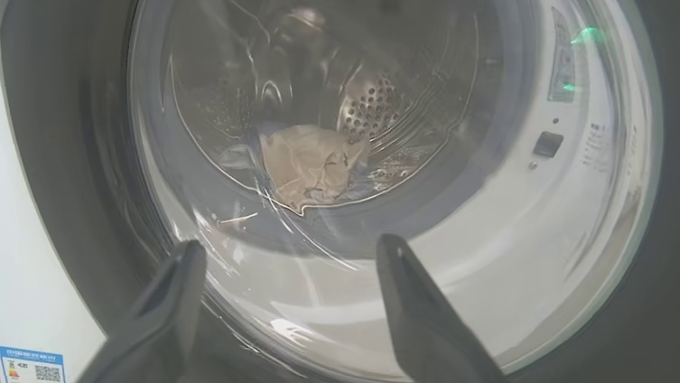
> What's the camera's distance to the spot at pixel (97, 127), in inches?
Measured from the camera, the spot at pixel (97, 127) is 11.6in away.
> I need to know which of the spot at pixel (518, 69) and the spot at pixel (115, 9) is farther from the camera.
Comparing the spot at pixel (518, 69) with the spot at pixel (115, 9), the object at greater depth is the spot at pixel (518, 69).
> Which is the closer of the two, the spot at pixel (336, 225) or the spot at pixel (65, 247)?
Of the two, the spot at pixel (336, 225) and the spot at pixel (65, 247), the one nearest the camera is the spot at pixel (65, 247).
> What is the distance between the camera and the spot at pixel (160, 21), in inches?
The camera sees the spot at pixel (160, 21) at a depth of 11.1in.
